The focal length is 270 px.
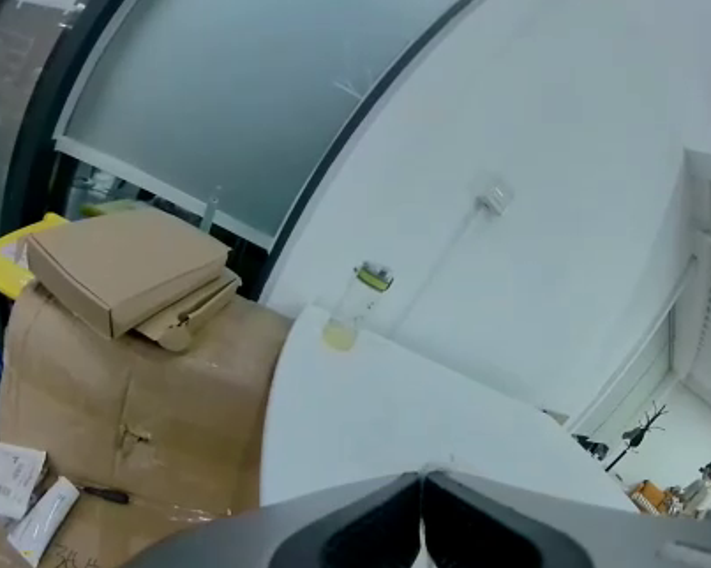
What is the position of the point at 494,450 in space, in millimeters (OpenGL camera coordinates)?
(263, -323, -401)

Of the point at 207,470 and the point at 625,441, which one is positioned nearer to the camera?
the point at 207,470

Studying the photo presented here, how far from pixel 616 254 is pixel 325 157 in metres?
1.248

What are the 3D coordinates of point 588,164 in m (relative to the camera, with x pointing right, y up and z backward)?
(0.734, 0.450, -0.668)

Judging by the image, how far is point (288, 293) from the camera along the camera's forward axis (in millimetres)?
642

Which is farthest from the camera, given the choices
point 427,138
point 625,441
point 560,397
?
point 625,441

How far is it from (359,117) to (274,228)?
1.408ft

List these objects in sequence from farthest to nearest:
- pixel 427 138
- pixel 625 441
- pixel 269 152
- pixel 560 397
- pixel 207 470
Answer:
pixel 625 441, pixel 560 397, pixel 269 152, pixel 427 138, pixel 207 470

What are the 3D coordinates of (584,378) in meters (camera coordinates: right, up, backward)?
(1.410, -0.538, -1.180)

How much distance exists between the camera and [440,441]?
0.363 metres

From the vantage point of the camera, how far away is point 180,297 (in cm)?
37.0

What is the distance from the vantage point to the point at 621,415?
234.7 cm

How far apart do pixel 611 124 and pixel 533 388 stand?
3.921ft

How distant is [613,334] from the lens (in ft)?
3.587

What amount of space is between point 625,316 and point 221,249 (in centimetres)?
190.8

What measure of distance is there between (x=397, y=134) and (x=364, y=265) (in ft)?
1.035

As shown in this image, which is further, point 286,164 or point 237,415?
point 286,164

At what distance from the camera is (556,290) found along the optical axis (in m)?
0.833

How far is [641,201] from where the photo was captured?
2.527 ft

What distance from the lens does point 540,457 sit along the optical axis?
452 millimetres

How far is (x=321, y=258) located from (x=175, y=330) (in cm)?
35.7

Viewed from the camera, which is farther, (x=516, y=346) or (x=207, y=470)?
(x=516, y=346)

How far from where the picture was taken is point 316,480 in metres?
0.216
